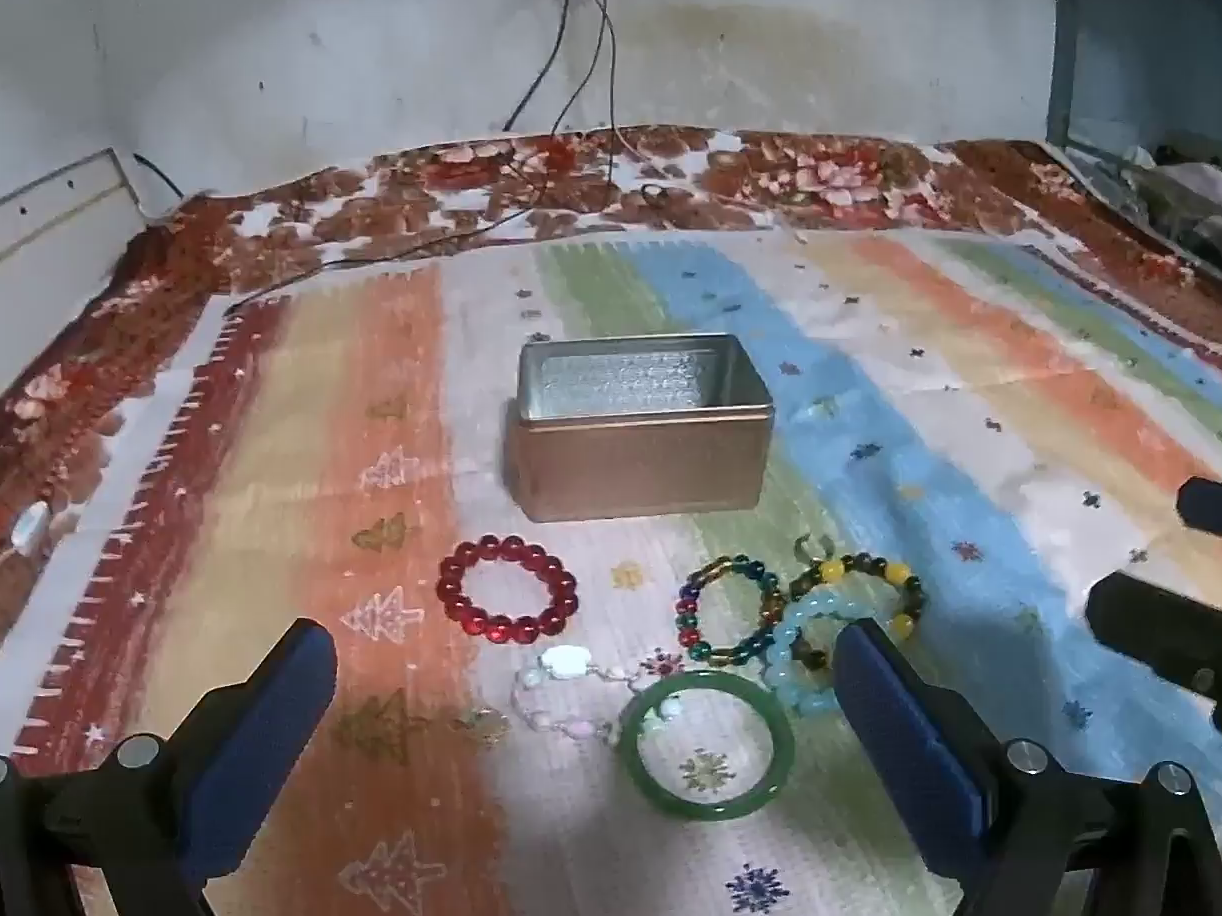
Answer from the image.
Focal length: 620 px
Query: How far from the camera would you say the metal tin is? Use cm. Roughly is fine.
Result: 33 cm
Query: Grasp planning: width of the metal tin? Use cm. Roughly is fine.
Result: 15 cm
